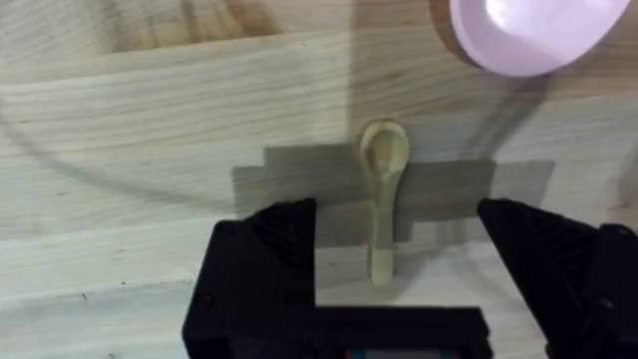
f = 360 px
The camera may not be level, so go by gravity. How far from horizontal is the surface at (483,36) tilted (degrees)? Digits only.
31
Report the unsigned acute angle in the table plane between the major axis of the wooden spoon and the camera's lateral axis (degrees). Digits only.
89
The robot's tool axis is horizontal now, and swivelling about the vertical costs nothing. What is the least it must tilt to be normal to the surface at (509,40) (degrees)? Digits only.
76
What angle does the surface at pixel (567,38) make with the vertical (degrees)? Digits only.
63
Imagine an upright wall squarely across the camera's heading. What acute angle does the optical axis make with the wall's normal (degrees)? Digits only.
61
